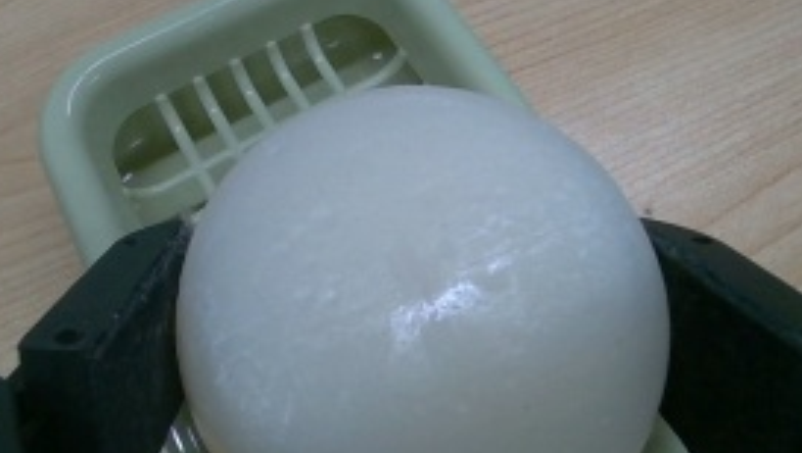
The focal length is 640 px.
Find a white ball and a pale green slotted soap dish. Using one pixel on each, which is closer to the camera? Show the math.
White ball: pixel (424, 307), depth ≈ 6.9 cm
Pale green slotted soap dish: pixel (333, 25), depth ≈ 14.0 cm
Depths: 6.9 < 14.0
Closer to the camera: white ball
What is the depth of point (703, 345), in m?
0.078
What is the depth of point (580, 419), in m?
0.069
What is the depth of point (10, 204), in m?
0.148
